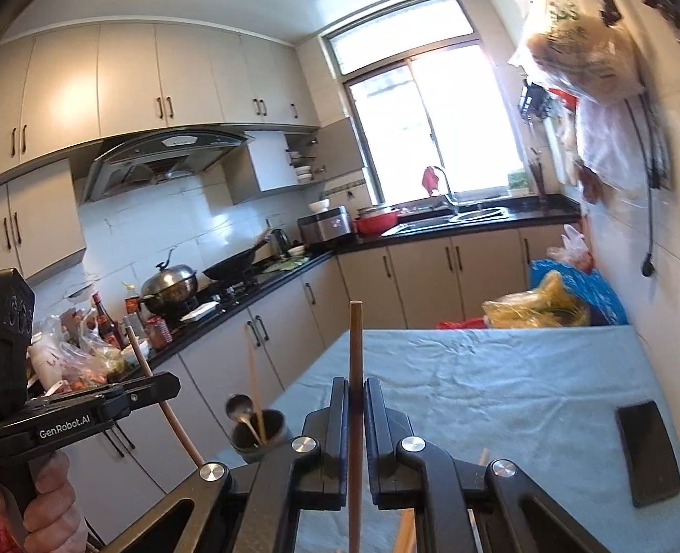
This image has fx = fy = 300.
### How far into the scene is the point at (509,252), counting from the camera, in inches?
It's about 51.2 inches away.

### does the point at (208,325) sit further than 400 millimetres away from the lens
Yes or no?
yes

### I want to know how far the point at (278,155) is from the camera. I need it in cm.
The camera is 186.3 centimetres from the point at (278,155).

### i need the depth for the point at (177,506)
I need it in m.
Close to 0.047 metres.

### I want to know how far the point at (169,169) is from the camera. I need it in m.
Around 1.283 metres.

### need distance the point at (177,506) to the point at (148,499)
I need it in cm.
roughly 119.3 centimetres

